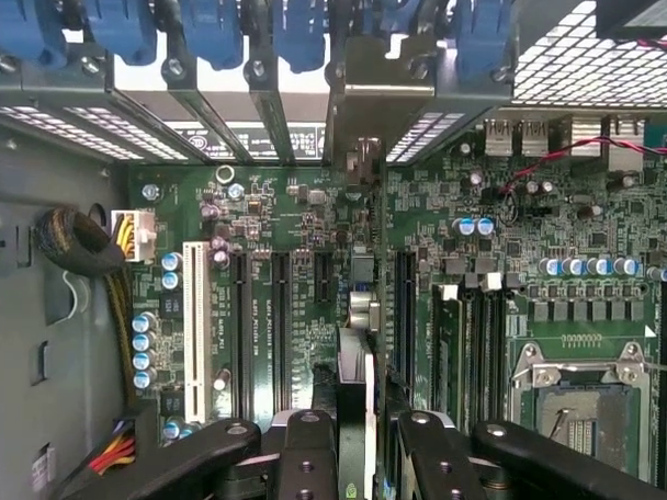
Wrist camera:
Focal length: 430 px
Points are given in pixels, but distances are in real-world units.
The point at (171, 15) is how far from the point at (544, 168)? A rough figure will do. -> ~19 centimeters.
Which is more close to camera, the point at (323, 98) or the point at (403, 364)? -> The point at (323, 98).
Depth to the point at (544, 168), please. A rough figure will do. -> ~22 centimeters.
The point at (403, 364) from the point at (242, 23), distance? A rough figure will do. -> ~17 centimeters.
Length of the straight line joining the point at (456, 70) and the point at (323, 98)? A rough figure will do. -> ~4 centimeters.
Depth of the point at (171, 15) from the viewer? A rough figure will do. -> ~10 centimeters.
